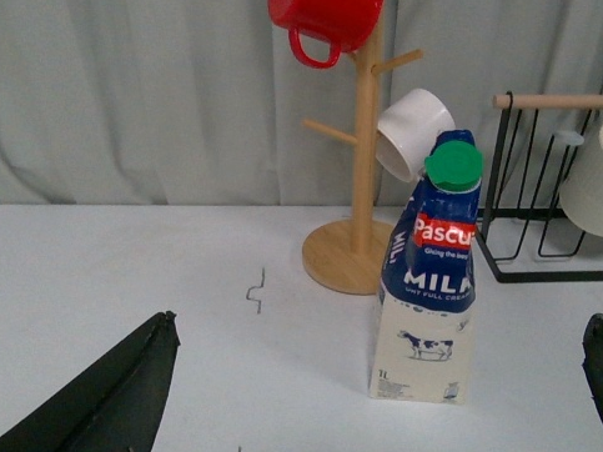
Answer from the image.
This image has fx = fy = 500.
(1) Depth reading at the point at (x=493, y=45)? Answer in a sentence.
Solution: It's 0.501m away.
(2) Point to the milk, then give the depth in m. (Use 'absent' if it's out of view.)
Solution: (x=432, y=272), 0.297m
